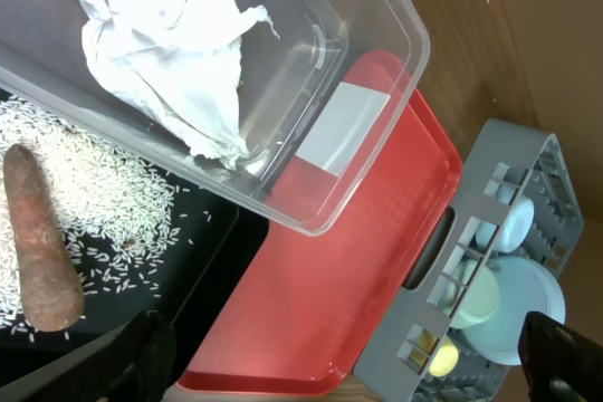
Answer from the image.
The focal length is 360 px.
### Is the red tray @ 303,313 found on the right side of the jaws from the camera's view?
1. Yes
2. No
2. No

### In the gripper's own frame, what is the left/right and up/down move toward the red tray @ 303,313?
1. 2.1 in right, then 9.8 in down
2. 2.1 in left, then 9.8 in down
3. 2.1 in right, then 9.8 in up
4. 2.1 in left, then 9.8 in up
2. 2.1 in left, then 9.8 in down

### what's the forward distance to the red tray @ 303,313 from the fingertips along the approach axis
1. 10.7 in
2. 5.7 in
1. 10.7 in

